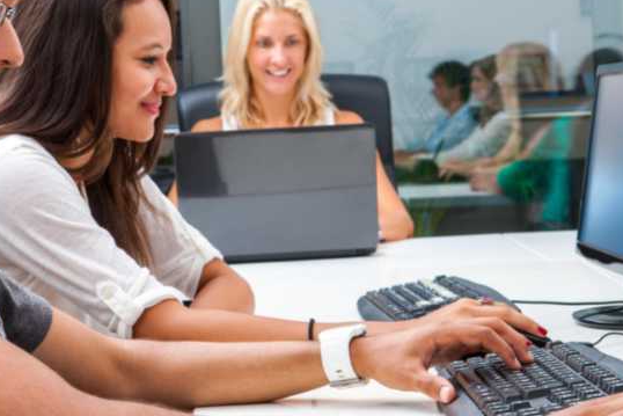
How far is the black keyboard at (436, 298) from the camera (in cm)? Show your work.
Opposite edges: (358, 314), (508, 298)
Physical size ≈ 24.8 cm
Apparent size = sqrt((508 - 358)^2 + (314 - 298)^2) = 151 px
Focal length ≈ 1110 px
Depth = focal length * physical size / apparent size = 1110 * 24.8 / 151 = 182.3 cm
